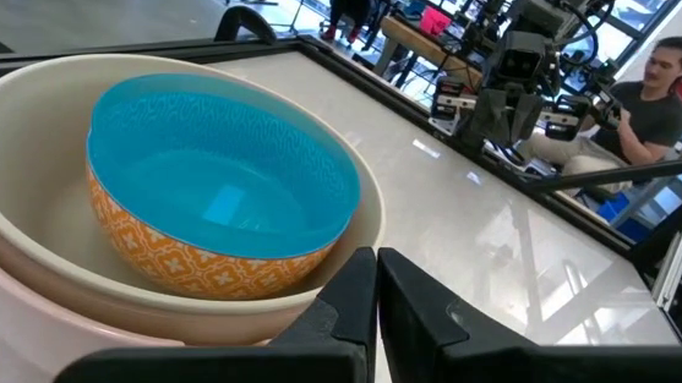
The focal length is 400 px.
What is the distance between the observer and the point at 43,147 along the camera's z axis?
180mm

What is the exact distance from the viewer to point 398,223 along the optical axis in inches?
15.50

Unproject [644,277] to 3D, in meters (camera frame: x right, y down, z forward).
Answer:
(0.517, 0.146, 0.668)

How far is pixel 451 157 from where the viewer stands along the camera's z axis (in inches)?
26.69

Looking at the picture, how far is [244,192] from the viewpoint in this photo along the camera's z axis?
23.0 cm

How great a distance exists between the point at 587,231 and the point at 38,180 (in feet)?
2.59

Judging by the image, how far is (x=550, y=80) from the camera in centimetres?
50.5

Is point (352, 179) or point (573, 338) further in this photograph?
point (573, 338)

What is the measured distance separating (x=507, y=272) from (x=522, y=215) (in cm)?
22.1

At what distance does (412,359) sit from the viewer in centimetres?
7.2

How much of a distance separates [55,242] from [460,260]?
1.083 ft

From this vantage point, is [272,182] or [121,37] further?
[121,37]

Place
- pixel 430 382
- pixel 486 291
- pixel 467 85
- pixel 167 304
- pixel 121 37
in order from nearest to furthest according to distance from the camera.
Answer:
pixel 430 382
pixel 167 304
pixel 486 291
pixel 467 85
pixel 121 37

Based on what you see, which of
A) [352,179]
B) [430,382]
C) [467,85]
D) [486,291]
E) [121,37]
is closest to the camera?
[430,382]

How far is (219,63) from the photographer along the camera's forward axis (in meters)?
0.53

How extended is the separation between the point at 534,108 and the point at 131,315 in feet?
1.64

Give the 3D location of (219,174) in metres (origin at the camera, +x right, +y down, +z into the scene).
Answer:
(-0.071, -0.010, 0.232)

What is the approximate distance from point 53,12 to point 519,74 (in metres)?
2.66

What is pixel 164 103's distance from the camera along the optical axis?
21.3cm

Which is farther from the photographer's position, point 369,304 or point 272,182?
point 272,182

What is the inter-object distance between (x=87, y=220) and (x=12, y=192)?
41 mm

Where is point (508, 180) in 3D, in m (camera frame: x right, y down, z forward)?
(0.304, -0.020, 0.719)

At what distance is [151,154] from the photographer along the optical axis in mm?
211
